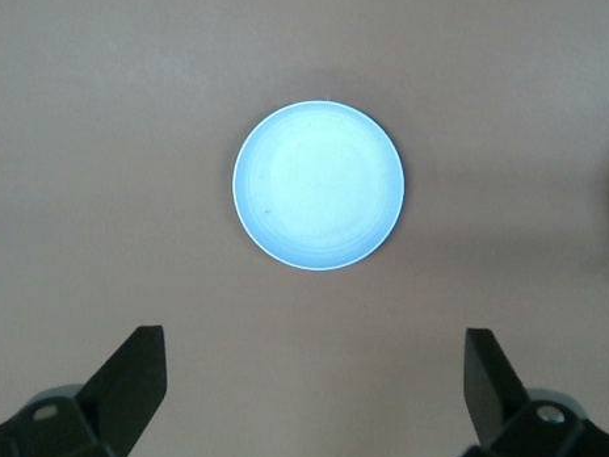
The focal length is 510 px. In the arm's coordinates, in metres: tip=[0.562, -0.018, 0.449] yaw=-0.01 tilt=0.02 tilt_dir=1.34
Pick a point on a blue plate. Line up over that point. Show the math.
Blue plate: at (318, 187)
Going straight down, the gripper lands at: (337, 193)
Error right in the image ≈ -0.022 m
Error up in the image ≈ 0.007 m
Image right, in the arm's axes = (cos(yaw), sin(yaw)) = (cos(-0.01), sin(-0.01)) = (1.000, -0.010)
Image up, in the arm's axes = (-sin(yaw), cos(yaw)) = (0.010, 1.000)
Move = error right * image right + error up * image up = -0.022 * (1.000, -0.010) + 0.007 * (0.010, 1.000) = (-0.022, 0.007) m
New position = tip + move = (0.562, -0.018) + (-0.022, 0.007) = (0.540, -0.011) m
Length of the move = sqrt((-0.022)^2 + 0.007^2) = 0.023 m
Lined up before moving (within 0.02 m)? 0.023 >= 0.02, so no
